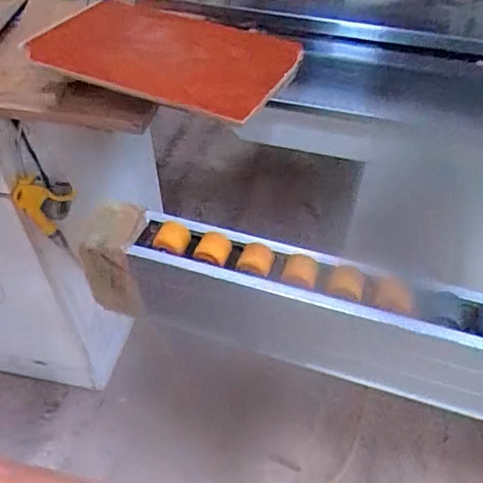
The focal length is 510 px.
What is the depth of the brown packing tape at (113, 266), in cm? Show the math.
Endpoints: (120, 202), (115, 312)
Physical size ~ 10.2 cm
Size in the image = sqrt((120 - 115)**2 + (312 - 202)**2) = 110 px
Depth = focal length * physical size / size in the image = 510 * 10.2 / 110 = 47.3 cm
